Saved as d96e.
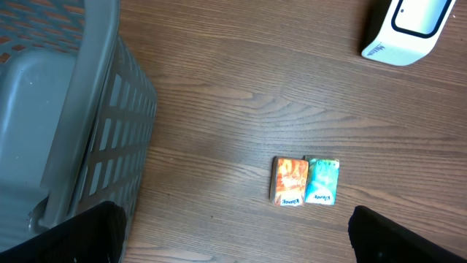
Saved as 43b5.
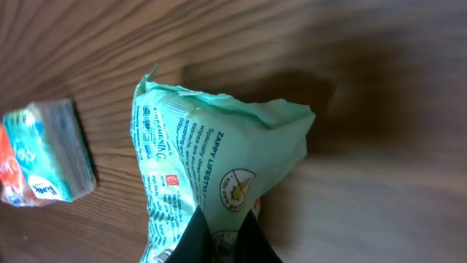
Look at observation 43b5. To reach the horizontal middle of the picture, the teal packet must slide right.
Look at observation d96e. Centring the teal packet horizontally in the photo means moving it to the left.
